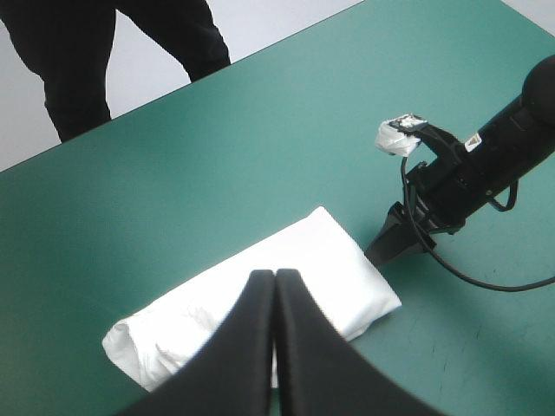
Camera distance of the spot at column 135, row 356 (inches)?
Looks like 18.3 in.
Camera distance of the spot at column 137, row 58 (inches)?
Looks like 72.1 in.
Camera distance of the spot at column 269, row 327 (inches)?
Looks like 3.5 in.
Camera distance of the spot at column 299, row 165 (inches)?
Looks like 23.1 in.
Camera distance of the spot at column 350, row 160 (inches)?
Looks like 23.1 in.
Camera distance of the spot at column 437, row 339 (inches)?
Looks like 18.3 in.
